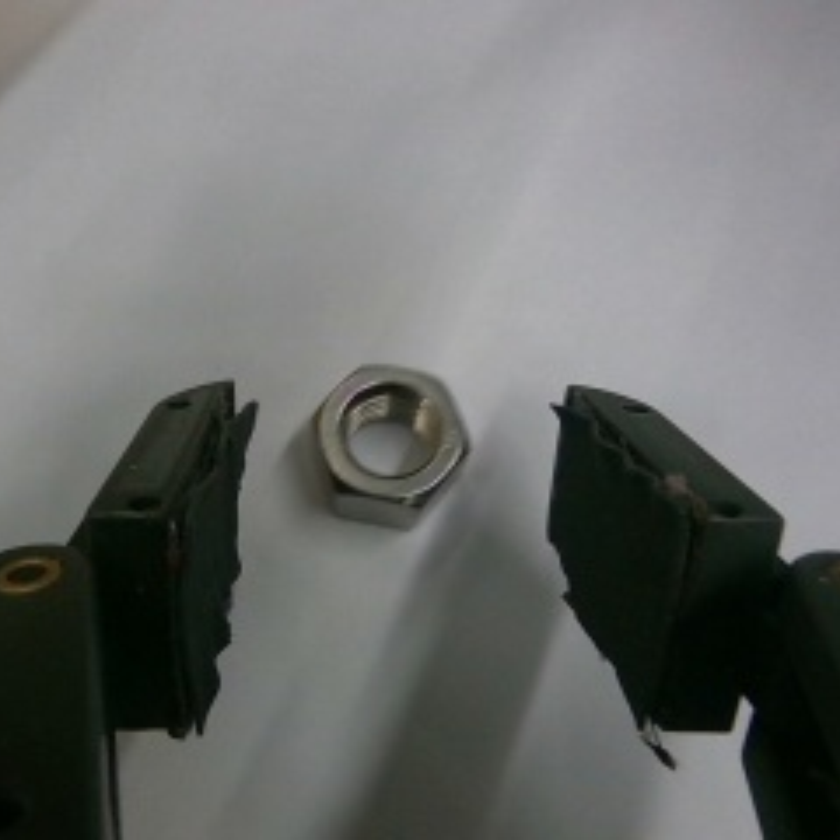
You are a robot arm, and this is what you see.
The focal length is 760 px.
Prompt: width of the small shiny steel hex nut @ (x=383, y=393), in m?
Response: 0.021

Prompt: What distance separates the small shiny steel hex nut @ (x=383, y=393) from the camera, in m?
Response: 0.114

